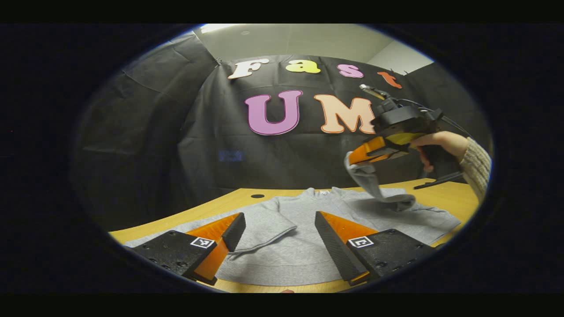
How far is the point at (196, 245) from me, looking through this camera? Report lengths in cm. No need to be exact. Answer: Looks like 6 cm.
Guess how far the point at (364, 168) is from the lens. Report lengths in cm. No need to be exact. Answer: The depth is 22 cm.
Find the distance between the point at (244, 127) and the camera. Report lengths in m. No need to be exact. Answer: Roughly 0.66 m from the viewpoint.
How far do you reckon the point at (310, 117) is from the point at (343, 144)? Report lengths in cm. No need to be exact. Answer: Around 23 cm.
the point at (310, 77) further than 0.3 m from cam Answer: yes
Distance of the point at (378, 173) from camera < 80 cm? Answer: yes
